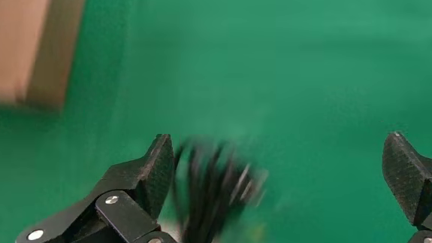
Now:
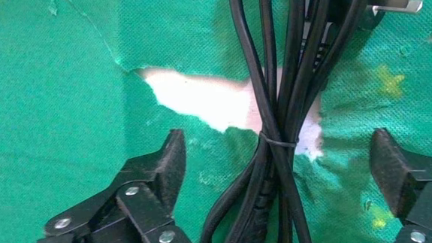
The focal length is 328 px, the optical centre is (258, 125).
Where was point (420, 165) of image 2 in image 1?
on the gripper
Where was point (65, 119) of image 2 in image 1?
hidden
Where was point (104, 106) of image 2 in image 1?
hidden
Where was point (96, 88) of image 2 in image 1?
hidden
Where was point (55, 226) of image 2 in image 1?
on the gripper
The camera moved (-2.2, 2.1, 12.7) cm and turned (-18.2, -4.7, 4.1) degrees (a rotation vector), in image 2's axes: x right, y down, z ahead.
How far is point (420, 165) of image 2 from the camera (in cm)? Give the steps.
Same point in image 1: it moves with the camera, so can't triangulate
Estimated depth ≈ 12.6 cm
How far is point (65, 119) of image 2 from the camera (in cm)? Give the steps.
Same point in image 1: hidden, so can't triangulate
Estimated depth ≈ 21.2 cm
